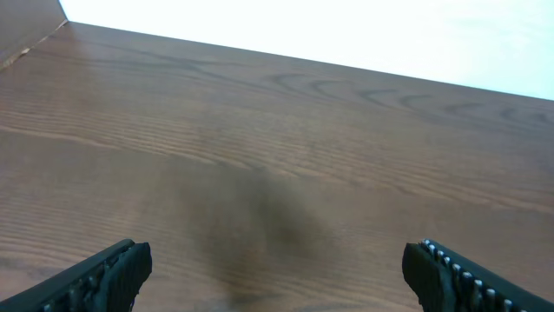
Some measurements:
The camera depth at the point at (13, 239) is 14.0 in.
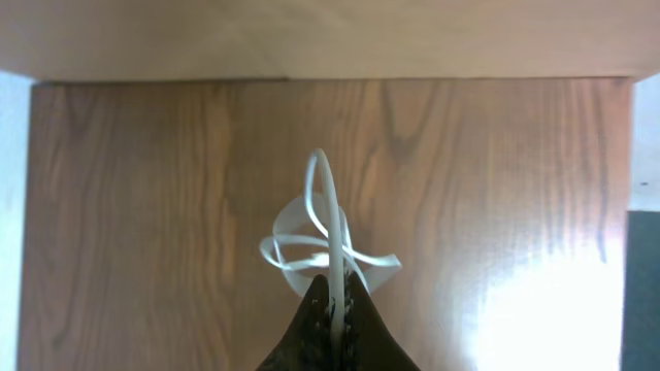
The camera depth at the point at (124, 194) is 18.7 in.
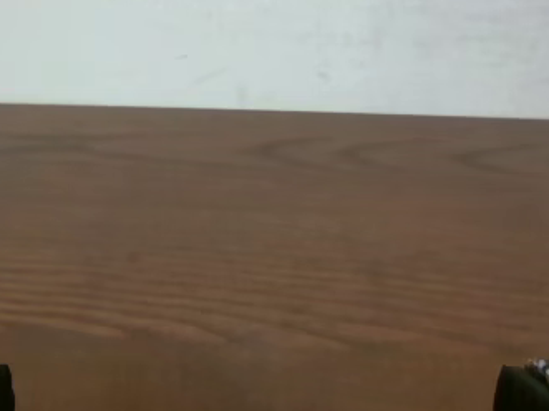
The camera depth at the point at (83, 252) is 15.4 in.
